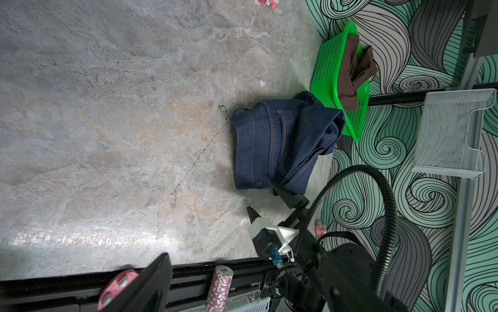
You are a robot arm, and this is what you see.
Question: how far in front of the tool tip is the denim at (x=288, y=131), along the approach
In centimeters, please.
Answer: 31.5 cm from the fingertips.

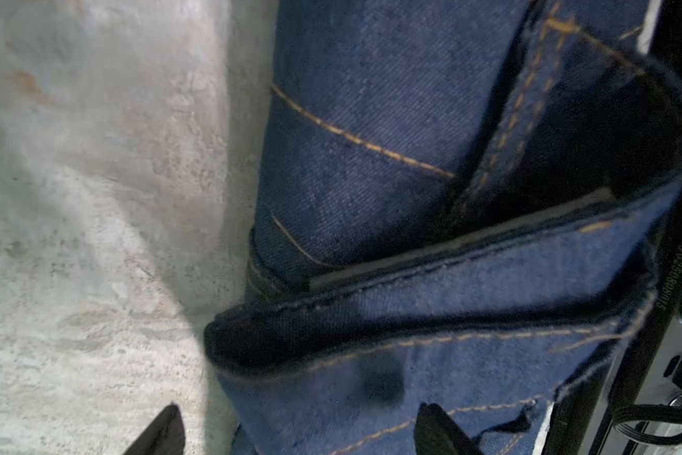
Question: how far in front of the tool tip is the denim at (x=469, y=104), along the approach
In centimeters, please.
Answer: 2.2 cm from the fingertips.

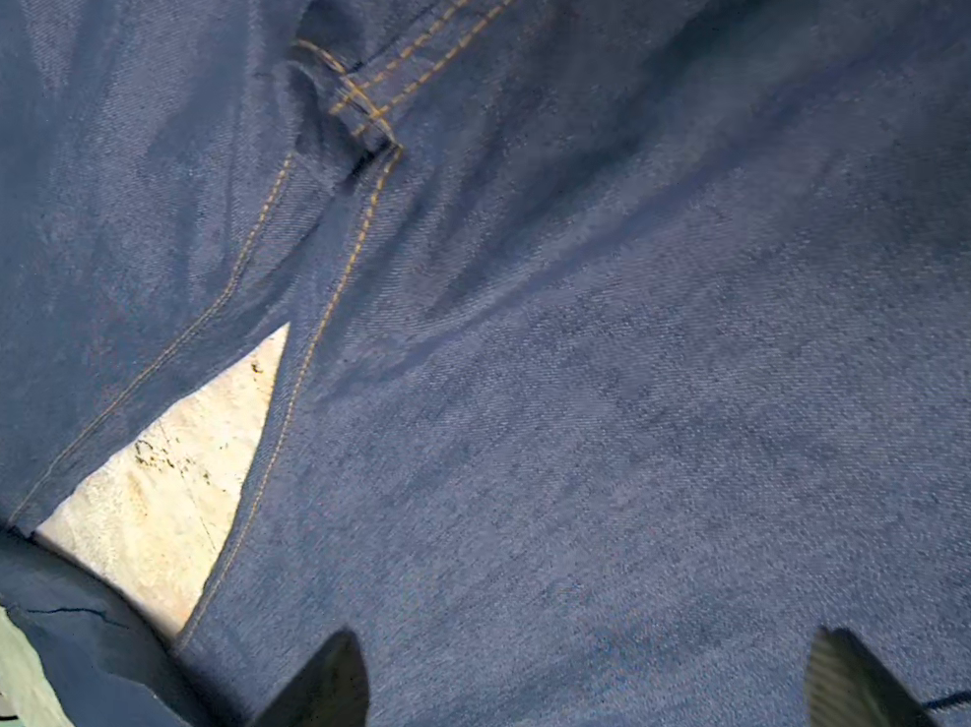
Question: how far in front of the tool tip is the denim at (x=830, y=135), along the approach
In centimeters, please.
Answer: 7.6 cm from the fingertips.

